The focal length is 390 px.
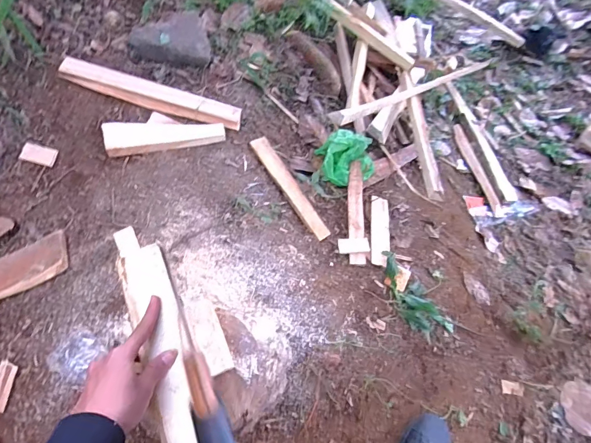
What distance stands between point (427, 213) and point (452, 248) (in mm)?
114

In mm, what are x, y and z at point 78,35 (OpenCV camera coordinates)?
(-500, -429, 902)

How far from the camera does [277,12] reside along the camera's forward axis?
3.638ft

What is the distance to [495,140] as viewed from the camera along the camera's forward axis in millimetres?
1485

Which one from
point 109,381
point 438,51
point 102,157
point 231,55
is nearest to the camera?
point 109,381

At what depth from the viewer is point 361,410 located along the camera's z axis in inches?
28.91

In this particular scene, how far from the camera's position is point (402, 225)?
3.366ft

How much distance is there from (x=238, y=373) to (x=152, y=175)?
48.3 centimetres

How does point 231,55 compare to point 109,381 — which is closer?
point 109,381

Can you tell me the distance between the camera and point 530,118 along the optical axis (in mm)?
1629

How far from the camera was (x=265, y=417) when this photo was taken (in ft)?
2.17

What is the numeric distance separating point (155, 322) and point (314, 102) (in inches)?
32.04

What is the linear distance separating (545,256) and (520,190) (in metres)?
0.28

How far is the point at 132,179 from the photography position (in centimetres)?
82.0

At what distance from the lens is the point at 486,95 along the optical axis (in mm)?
1636

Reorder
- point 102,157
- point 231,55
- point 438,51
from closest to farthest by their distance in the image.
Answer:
point 102,157 < point 231,55 < point 438,51

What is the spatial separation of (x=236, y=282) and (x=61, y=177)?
1.426 ft

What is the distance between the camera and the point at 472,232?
3.747 feet

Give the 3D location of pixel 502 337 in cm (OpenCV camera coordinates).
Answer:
(49.6, 27.9, 93.7)

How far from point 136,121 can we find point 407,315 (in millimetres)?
740

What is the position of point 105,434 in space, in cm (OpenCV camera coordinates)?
(-16.8, 18.9, 34.7)

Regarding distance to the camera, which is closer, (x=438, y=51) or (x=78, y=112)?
(x=78, y=112)

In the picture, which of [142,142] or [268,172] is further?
[268,172]
